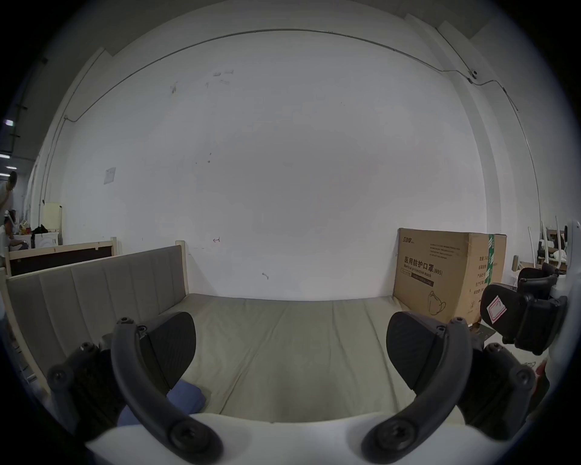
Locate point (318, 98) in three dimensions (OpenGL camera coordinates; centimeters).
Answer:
(20.8, 101.3, -102.2)

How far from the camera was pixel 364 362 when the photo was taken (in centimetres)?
47.1

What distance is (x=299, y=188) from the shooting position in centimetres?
106.1

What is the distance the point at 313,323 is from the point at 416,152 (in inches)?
55.87

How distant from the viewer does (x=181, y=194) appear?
105.4 centimetres

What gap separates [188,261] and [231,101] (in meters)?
1.249

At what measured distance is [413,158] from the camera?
102.8 centimetres

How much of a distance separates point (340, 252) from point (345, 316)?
1.337 ft

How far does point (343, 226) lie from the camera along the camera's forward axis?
1071 millimetres

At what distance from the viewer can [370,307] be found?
92.0cm

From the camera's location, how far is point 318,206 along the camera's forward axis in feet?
3.496

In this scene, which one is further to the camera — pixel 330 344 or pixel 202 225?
pixel 202 225

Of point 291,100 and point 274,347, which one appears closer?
point 274,347

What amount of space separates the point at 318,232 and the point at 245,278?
56.4cm

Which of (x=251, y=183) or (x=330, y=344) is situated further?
(x=251, y=183)

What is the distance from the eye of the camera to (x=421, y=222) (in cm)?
106.1

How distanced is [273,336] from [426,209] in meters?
1.350

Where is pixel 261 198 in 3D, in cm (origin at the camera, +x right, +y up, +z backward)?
(-18.4, 22.3, -106.4)

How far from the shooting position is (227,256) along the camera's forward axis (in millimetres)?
1081

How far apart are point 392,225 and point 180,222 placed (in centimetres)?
149.2

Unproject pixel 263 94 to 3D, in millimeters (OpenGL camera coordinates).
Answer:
(-210, 1061, -1024)
